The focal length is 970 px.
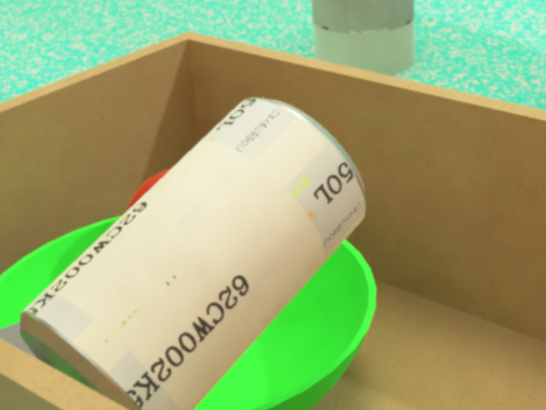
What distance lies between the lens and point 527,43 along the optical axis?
0.870 metres

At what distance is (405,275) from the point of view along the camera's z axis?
0.519 metres

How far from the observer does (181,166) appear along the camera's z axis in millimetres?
354

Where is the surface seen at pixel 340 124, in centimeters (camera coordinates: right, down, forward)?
(3.5, -4.2, 50.7)

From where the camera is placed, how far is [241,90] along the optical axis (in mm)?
546

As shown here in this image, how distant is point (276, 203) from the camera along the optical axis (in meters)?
0.340

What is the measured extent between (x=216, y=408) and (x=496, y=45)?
53.7 centimetres

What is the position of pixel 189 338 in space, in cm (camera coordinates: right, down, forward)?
(-2.7, 4.4, 32.3)

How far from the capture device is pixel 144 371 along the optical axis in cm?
31.5

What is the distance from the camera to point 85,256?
339 mm

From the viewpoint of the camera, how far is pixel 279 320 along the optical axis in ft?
1.603

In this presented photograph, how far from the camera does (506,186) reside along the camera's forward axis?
1.482ft

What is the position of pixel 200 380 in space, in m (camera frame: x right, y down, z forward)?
(-0.024, 0.059, 0.331)
